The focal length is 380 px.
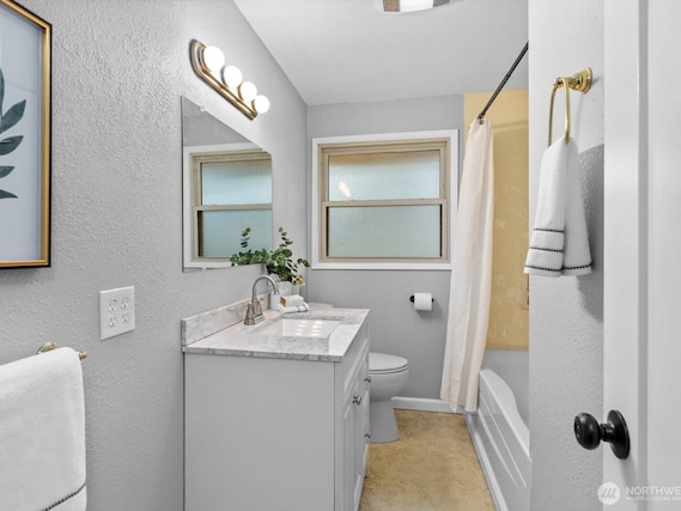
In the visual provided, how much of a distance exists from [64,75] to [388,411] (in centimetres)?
235

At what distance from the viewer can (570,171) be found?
0.76 m

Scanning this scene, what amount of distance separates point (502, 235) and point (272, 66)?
1.91 metres

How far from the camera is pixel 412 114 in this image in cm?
294

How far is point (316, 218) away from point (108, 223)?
210 centimetres

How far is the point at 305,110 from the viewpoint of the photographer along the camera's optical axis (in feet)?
10.00

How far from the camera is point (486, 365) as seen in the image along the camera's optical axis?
2.61 meters

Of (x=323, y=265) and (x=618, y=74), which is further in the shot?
(x=323, y=265)

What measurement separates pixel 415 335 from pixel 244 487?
6.14 feet

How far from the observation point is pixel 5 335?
28.7 inches

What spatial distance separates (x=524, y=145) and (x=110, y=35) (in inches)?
102

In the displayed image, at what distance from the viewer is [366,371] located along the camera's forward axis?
76.9 inches

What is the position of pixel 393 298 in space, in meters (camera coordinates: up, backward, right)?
(-0.33, -2.95, 0.40)

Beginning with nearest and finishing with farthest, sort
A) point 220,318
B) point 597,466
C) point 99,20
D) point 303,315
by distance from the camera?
point 597,466 → point 99,20 → point 220,318 → point 303,315

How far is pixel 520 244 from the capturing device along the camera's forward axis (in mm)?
2712

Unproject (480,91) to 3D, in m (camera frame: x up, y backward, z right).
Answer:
(1.21, -2.84, 1.03)

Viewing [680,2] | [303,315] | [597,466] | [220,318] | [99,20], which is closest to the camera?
[680,2]

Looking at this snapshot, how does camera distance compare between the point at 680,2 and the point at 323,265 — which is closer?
the point at 680,2

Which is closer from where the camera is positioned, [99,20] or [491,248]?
[99,20]

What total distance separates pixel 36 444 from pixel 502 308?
2.70 m

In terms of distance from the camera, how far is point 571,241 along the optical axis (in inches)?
30.0

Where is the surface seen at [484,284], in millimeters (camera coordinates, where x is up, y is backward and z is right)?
(-188, -2517, 936)

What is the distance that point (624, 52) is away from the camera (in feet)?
1.88
